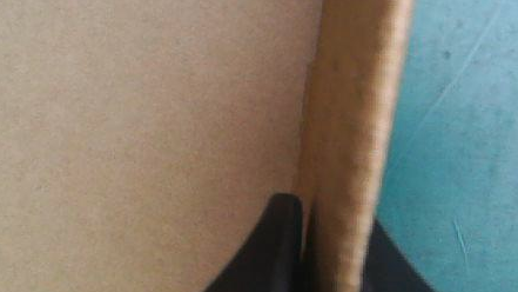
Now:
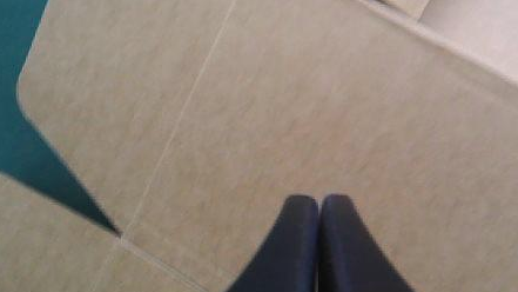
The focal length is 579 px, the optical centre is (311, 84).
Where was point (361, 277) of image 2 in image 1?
on the gripper
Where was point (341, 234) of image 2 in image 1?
on the gripper
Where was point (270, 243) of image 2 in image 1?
on the gripper
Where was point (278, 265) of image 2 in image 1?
on the gripper
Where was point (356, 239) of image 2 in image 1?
on the gripper
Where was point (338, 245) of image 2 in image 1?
on the gripper
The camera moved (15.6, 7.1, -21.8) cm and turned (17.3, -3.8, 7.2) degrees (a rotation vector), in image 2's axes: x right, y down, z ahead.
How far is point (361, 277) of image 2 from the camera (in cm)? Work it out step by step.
In image 1: it moves with the camera, so can't triangulate
Depth by eye ~ 8.6 cm
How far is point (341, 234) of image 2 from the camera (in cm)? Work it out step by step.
In image 1: it moves with the camera, so can't triangulate
Depth by eye ~ 9.9 cm
